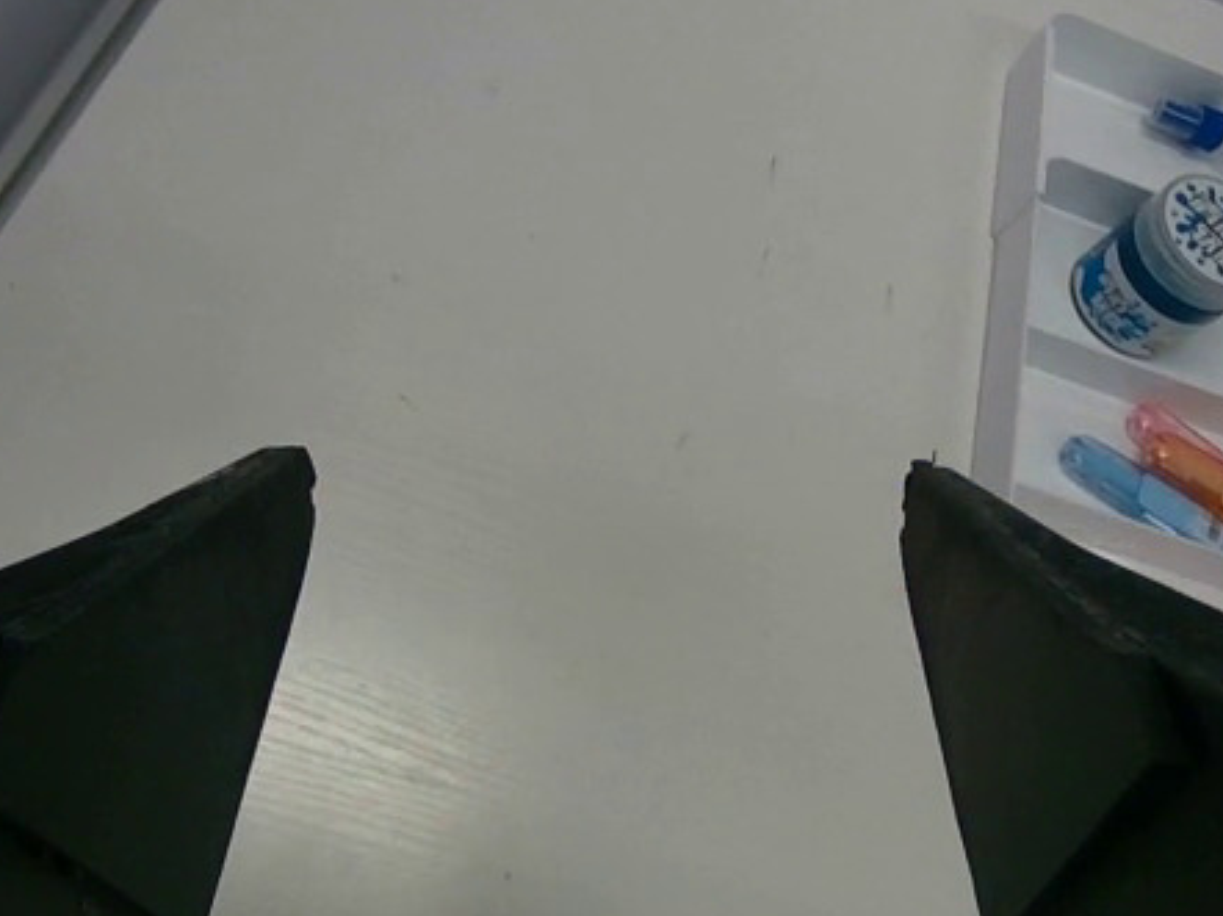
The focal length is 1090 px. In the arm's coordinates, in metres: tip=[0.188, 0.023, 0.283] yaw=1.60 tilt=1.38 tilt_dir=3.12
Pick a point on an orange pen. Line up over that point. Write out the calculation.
Orange pen: pixel (1182, 458)
Spot straight below the gripper: (429, 757)
Error right in the picture ≈ 0.326 m
Error up in the picture ≈ 0.140 m
Picture right, in the arm's axes = (cos(yaw), sin(yaw)) = (cos(1.60), sin(1.60)) = (-0.029, 1.000)
Picture up, in the arm's axes = (-sin(yaw), cos(yaw)) = (-1.000, -0.029)
Move = error right × picture right + error up × picture up = 0.326 × (-0.029, 1.000) + 0.140 × (-1.000, -0.029) = (-0.149, 0.322) m
Target = tip + move = (0.188, 0.023) + (-0.149, 0.322) = (0.039, 0.345) m
Distance to move = √((-0.149)² + 0.322²) = 0.355 m
Already lined up (within 0.02 m)? 0.355 ≥ 0.02, so no
